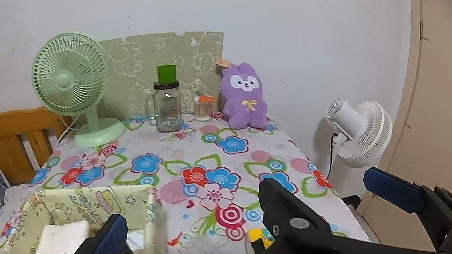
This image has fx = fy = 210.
If the purple plush at column 241, row 89 tows the green desk fan at column 70, row 66 behind it, which way is the pair heading in the image, right or left? -> right
Which side of the green desk fan at column 70, row 66, left or right, should a spoon go if it must sit between the green desk fan at column 70, row 66 and the purple plush at column 241, row 89 in the picture? -> right
